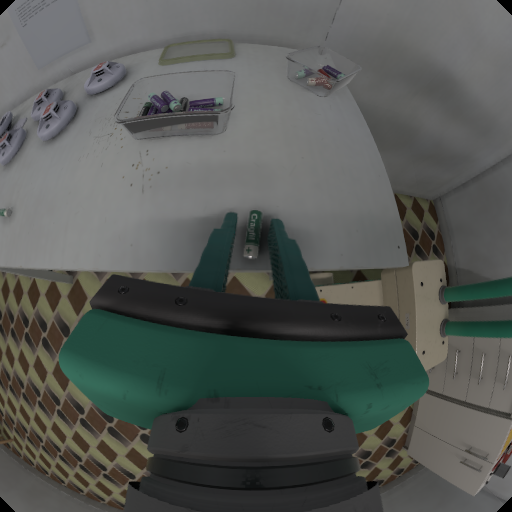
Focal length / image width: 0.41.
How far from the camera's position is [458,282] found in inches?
40.88

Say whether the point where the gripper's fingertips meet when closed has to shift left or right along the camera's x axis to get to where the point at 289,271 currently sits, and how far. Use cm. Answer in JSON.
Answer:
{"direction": "right", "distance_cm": 2.2}

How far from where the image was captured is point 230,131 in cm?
25.1

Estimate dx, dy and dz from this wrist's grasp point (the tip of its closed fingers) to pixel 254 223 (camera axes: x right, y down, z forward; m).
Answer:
(0.001, -0.004, 0.007)

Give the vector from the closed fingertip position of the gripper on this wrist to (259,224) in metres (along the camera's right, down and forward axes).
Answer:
(0.006, -0.003, 0.009)

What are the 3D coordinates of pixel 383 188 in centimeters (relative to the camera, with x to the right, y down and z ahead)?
(18.9, -10.0, 26.3)

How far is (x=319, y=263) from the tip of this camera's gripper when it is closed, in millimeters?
85

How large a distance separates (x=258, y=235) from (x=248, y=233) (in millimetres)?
10

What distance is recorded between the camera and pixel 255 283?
3.166 feet

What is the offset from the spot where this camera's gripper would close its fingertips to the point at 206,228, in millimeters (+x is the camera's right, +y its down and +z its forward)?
(-50, -1, 14)

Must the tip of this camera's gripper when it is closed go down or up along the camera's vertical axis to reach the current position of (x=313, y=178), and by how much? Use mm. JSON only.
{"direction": "up", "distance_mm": 69}

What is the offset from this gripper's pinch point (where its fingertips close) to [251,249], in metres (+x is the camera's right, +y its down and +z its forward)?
(-0.002, 0.022, 0.001)

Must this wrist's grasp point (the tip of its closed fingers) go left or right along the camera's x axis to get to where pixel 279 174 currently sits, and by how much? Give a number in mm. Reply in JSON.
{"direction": "right", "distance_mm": 32}

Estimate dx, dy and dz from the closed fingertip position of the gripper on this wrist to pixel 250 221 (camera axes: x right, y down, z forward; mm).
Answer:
(-3, -7, 9)

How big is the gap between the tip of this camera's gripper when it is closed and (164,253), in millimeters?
98

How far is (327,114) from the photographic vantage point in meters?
0.28

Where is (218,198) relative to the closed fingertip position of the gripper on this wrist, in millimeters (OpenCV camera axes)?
(-39, -36, 23)

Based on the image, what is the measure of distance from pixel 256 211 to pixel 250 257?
4.8cm

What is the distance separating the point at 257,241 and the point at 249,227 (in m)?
0.02

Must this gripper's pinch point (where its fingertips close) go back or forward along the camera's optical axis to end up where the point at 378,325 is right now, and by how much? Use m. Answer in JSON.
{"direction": "back", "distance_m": 0.132}
